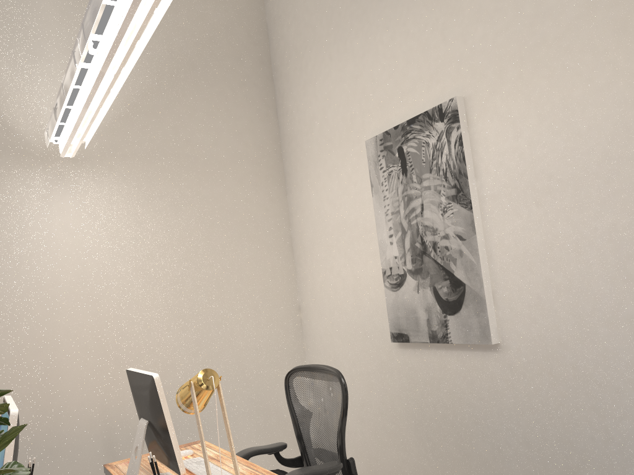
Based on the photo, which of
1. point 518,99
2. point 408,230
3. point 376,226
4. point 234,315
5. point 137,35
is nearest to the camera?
point 137,35

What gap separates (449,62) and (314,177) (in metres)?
1.37

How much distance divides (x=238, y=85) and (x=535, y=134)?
2.42 m

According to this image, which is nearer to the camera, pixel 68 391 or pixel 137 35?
pixel 137 35

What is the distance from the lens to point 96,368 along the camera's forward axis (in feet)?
10.8

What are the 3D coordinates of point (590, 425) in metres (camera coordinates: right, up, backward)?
(1.09, -0.72, -2.19)

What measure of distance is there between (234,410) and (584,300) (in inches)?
94.8

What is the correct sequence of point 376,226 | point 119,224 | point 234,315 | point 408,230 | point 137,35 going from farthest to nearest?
point 234,315 > point 119,224 > point 376,226 > point 408,230 > point 137,35

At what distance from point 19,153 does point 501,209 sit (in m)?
2.73

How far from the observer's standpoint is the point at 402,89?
9.88 ft

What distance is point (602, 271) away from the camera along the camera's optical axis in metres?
2.11

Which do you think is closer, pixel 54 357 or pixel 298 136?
pixel 54 357

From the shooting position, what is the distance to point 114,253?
136 inches

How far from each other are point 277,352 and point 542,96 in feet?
8.15

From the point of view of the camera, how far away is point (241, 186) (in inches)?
156

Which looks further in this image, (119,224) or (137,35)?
(119,224)

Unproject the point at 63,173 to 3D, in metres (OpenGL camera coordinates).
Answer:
(-1.55, 0.44, -3.36)

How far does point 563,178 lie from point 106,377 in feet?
9.00

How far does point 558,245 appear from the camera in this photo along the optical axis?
2.26 m

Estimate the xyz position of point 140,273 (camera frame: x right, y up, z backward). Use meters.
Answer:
(-1.13, -0.17, -3.52)

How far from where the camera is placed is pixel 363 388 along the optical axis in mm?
3467

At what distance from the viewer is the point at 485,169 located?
8.39ft

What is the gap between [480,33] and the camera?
2537 millimetres
